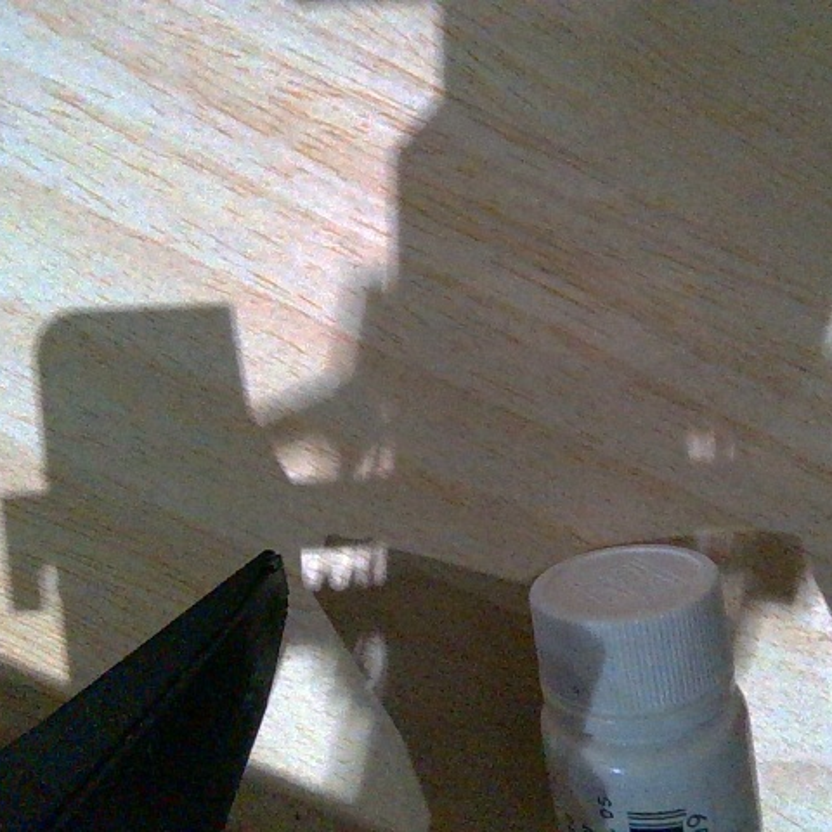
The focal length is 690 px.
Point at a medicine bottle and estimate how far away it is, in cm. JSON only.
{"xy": [630, 631], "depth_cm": 9.3}
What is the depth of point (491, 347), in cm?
11.2
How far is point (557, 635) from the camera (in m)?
0.097
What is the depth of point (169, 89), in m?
0.104
